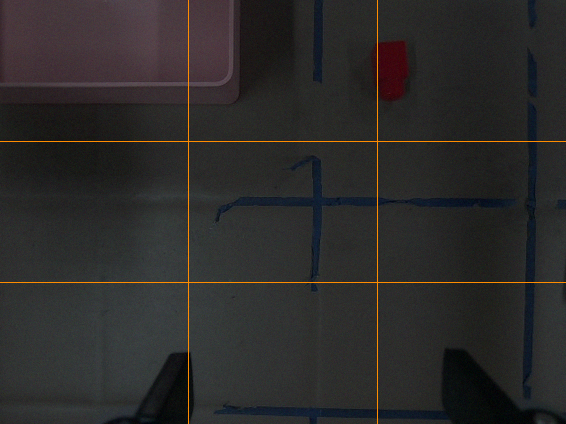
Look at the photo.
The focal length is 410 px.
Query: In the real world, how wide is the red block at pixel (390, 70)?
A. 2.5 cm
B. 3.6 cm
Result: B
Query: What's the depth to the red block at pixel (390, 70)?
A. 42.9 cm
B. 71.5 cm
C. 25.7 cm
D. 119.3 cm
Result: A
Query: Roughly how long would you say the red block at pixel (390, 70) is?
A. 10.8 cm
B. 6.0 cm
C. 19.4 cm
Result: B
